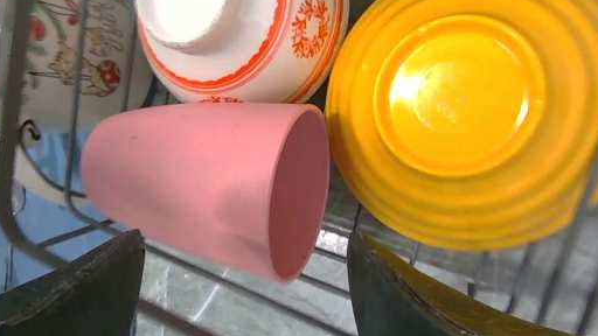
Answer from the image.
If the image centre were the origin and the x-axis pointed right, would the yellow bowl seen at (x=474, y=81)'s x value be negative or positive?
positive
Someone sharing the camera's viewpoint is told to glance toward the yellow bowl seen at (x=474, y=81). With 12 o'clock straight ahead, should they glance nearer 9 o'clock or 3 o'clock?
3 o'clock
